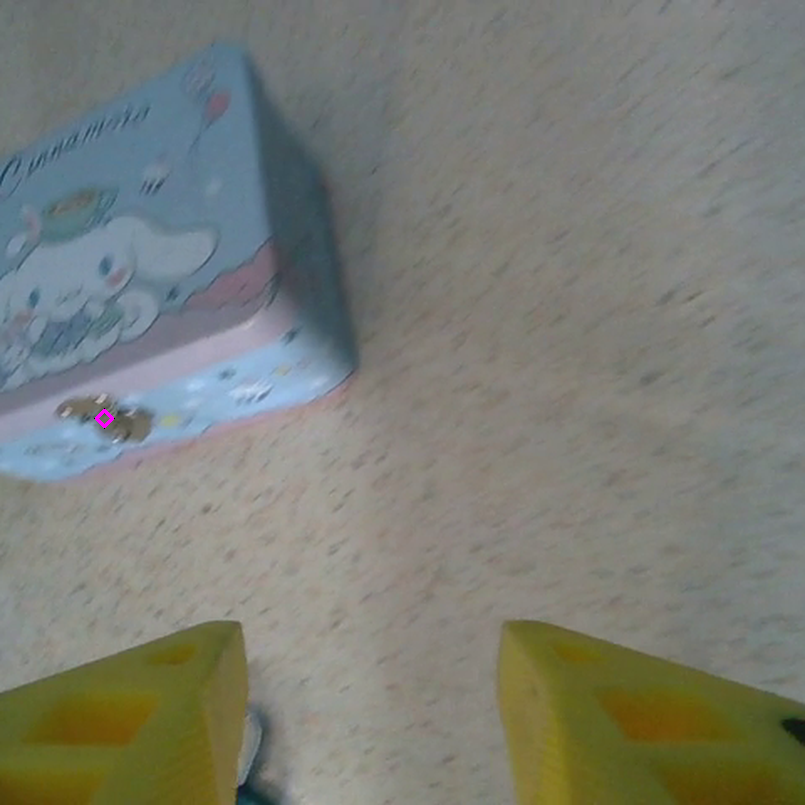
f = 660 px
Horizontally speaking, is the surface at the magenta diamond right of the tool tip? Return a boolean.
False
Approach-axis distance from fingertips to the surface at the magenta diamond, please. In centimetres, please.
15.0 cm.
